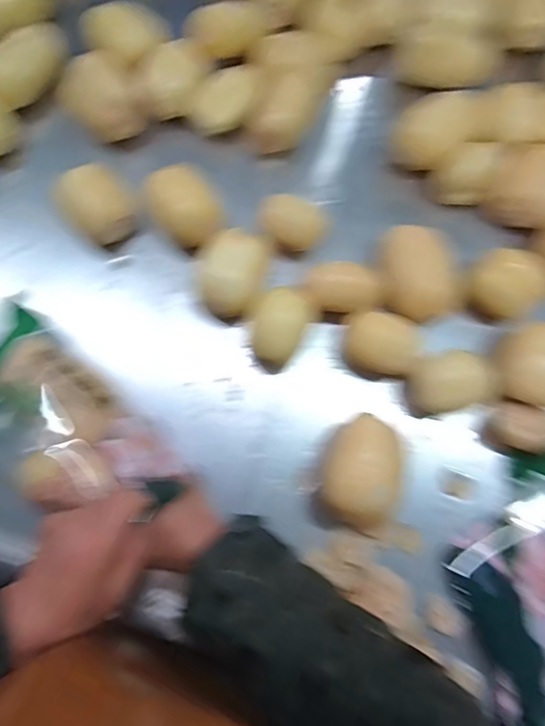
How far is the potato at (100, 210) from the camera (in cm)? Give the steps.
Endpoints: (64, 172), (130, 236)
Physical size ≈ 11.3 cm
Apparent size = √((130 - 64)² + (236 - 172)²) = 92 px
Focal length ≈ 460 px
Depth = focal length × physical size / apparent size = 460 × 11.3 / 92 = 56.5 cm
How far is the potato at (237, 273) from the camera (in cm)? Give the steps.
Endpoints: (234, 228), (233, 319)
Physical size ≈ 10.7 cm
Apparent size = √((234 - 233)² + (319 - 228)²) = 91 px
Depth = focal length × physical size / apparent size = 460 × 10.7 / 91 = 54.1 cm
